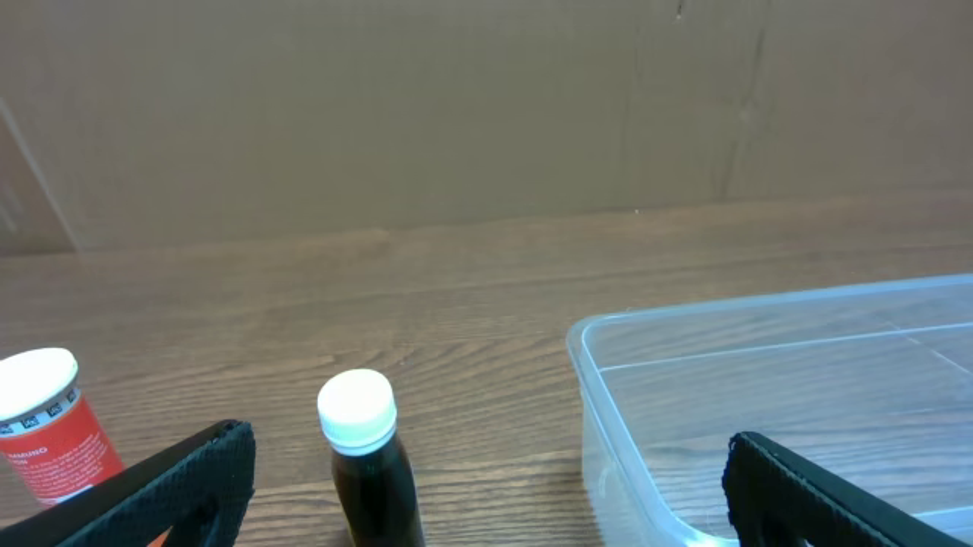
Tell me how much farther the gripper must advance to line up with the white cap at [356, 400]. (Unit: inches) 3.1 inches
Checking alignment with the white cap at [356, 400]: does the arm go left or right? left
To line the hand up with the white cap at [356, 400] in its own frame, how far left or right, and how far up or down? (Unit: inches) 2.0 inches to the left, then 2.1 inches down
